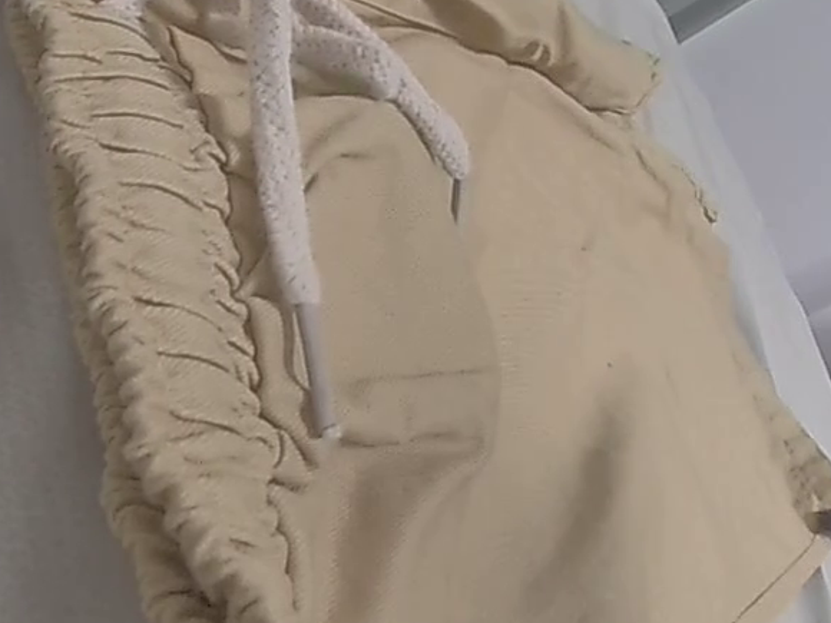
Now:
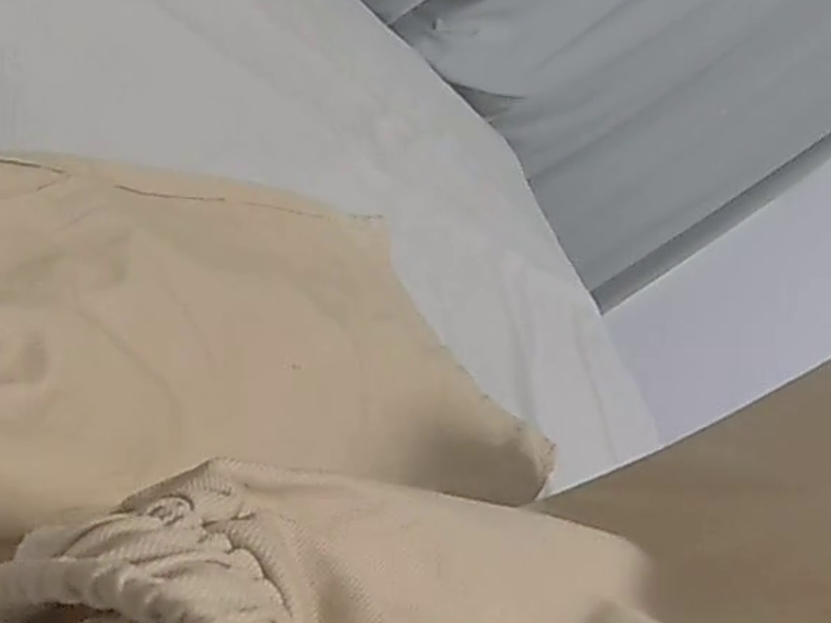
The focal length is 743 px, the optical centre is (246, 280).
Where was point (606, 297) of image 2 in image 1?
[680, 24]
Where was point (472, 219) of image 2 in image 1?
out of view
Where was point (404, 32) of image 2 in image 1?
out of view
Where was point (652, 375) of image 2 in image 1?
[717, 116]
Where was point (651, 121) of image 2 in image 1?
out of view
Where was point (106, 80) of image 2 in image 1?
out of view
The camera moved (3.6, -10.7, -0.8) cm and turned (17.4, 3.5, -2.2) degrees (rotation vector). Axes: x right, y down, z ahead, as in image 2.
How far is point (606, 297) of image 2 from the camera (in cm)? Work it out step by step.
Same point in image 1: (680, 24)
Lens distortion: too large to triangulate
Depth ≈ 211.0 cm
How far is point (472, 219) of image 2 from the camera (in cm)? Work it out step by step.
Same point in image 1: out of view, so can't triangulate
Depth ≈ 89.1 cm
